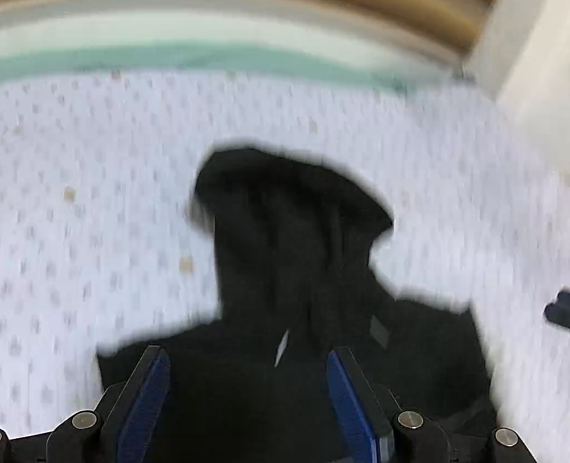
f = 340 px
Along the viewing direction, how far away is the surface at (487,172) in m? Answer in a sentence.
It's about 0.661 m away.
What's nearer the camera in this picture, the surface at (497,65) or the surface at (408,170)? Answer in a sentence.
The surface at (408,170) is nearer.
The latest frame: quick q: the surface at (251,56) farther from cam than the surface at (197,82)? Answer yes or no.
yes
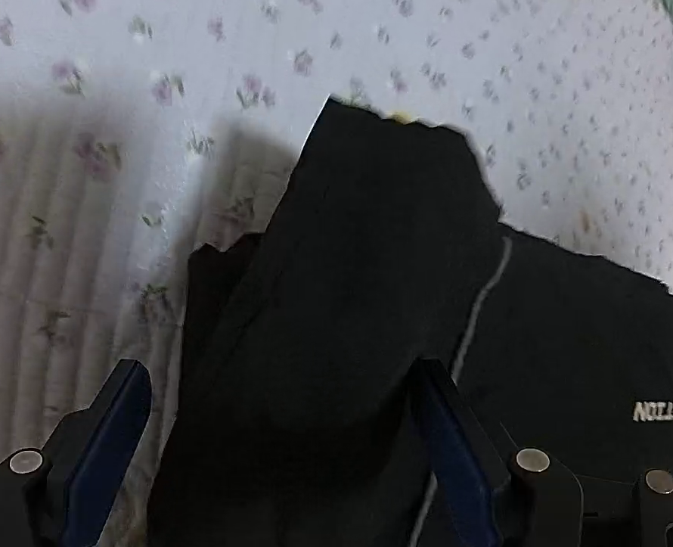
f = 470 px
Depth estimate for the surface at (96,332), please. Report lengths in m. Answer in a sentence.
I'd say 0.131 m.
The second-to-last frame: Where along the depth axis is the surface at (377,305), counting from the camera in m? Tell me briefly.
About 0.393 m from the camera.
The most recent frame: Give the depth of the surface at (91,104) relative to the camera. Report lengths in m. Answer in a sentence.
It's about 0.137 m away.
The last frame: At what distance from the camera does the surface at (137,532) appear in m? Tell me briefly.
Maybe 0.131 m.
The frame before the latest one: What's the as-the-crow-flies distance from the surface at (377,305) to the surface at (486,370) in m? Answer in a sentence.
It's about 0.186 m.
